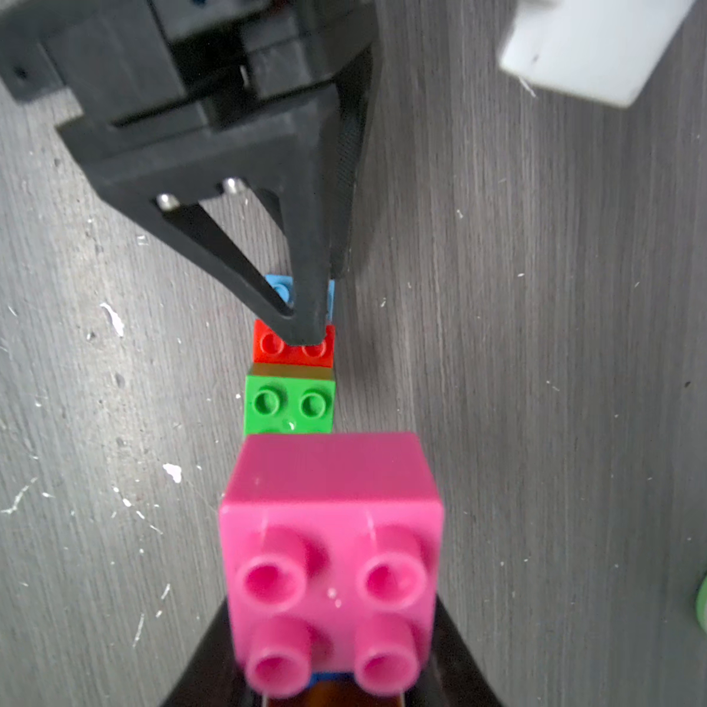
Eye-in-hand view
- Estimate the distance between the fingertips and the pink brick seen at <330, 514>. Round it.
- 5 cm.
